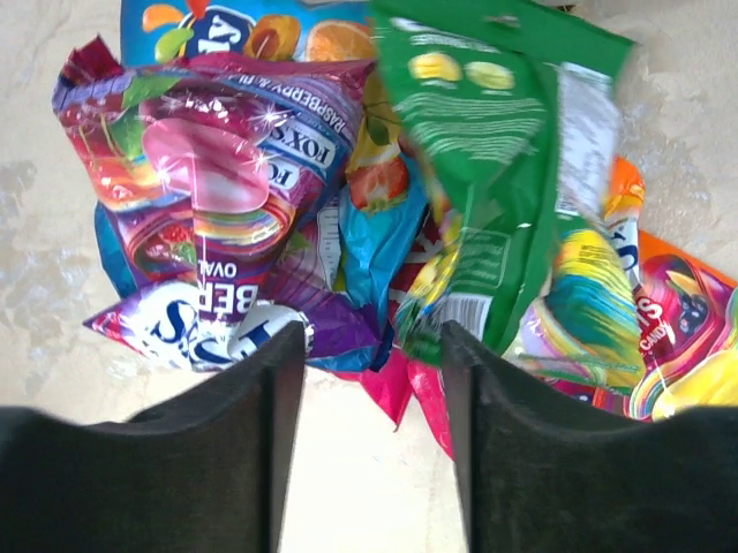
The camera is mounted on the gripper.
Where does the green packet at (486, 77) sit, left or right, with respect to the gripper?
right
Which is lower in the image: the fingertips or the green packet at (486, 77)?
the fingertips
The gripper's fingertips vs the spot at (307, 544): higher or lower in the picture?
higher
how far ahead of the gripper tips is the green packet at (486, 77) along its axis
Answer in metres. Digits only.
0.092
